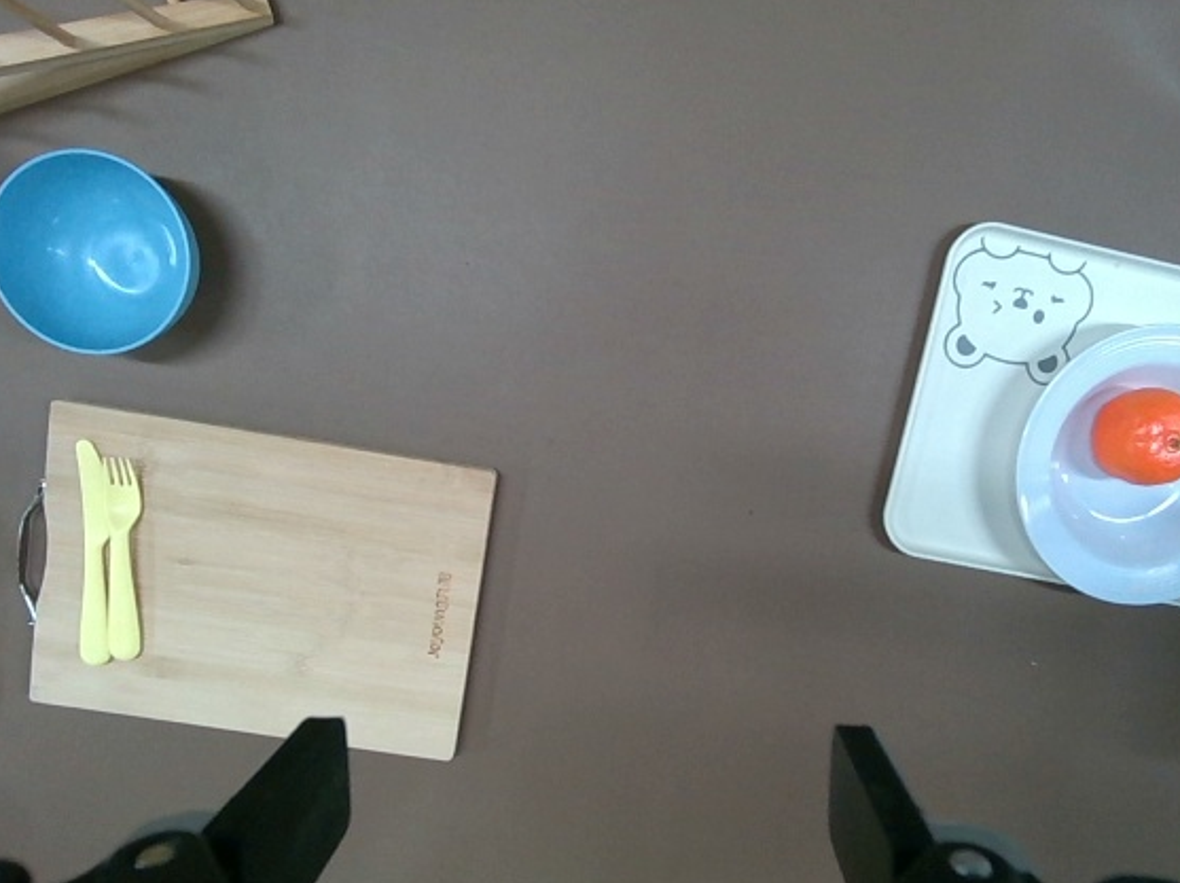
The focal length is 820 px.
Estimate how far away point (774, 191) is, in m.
0.620
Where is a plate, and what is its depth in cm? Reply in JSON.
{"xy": [1132, 545], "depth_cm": 67.4}
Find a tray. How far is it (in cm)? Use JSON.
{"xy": [1028, 297], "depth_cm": 64.0}
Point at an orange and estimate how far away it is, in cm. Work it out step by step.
Pixel: (1151, 439)
Edges: (1150, 388), (1150, 483)
Size in pixels = 483 − 388 = 95 px
Actual size ≈ 7.2 cm
Depth = focal length × actual size ÷ size in pixels = 820 × 7.2 ÷ 95 = 62.1 cm
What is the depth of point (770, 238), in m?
0.625
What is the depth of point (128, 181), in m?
0.562
